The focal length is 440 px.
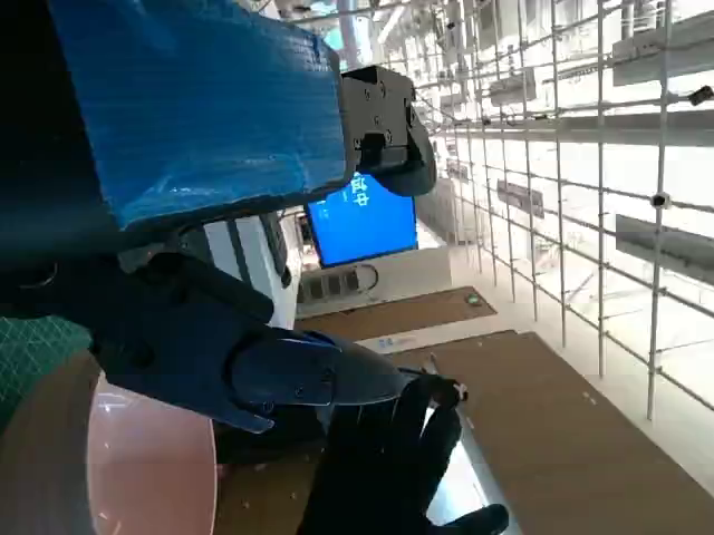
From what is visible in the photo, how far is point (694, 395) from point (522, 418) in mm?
914

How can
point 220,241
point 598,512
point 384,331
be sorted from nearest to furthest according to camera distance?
point 220,241 → point 598,512 → point 384,331

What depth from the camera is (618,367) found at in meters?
2.845

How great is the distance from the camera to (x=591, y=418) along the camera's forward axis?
93.23 inches

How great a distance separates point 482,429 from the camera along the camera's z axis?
2.452 meters

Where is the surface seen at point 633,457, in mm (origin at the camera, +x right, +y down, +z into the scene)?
(1336, 902, 2084)

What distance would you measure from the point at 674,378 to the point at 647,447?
591 millimetres

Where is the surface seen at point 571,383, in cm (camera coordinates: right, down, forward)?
(132.3, 69.6, 266.1)

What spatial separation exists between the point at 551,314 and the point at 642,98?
70.55 inches

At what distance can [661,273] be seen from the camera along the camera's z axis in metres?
2.479

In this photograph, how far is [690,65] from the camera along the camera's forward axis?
6.602ft

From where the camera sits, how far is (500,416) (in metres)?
2.518

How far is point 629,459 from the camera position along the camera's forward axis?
2074 mm

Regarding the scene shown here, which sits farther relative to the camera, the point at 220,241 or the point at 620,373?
the point at 620,373

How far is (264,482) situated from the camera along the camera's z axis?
7.466ft

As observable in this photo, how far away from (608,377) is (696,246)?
101.2cm

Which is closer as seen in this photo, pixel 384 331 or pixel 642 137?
pixel 642 137

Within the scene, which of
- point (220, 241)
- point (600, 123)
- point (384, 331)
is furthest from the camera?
point (384, 331)

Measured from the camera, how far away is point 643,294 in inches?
104.64

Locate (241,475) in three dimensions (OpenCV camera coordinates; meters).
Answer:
(-0.615, 1.107, 2.346)

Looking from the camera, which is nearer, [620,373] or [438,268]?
[620,373]

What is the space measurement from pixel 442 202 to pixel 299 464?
124.26 inches

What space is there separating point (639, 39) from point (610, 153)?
0.612 m
